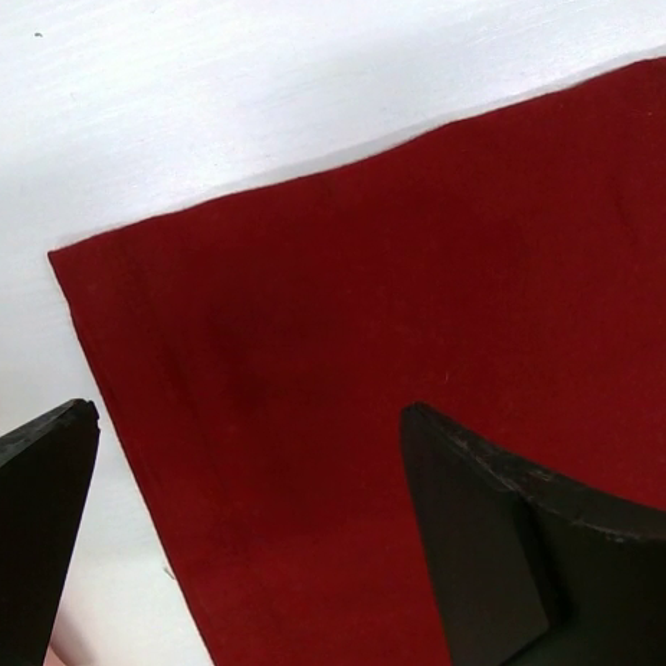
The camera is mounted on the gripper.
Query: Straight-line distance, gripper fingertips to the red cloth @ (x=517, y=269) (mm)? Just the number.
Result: 100
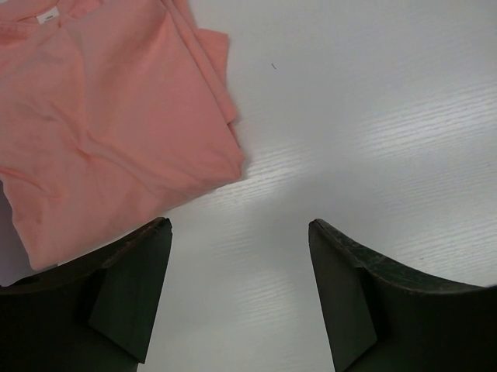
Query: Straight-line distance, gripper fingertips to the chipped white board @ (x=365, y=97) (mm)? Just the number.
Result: 201
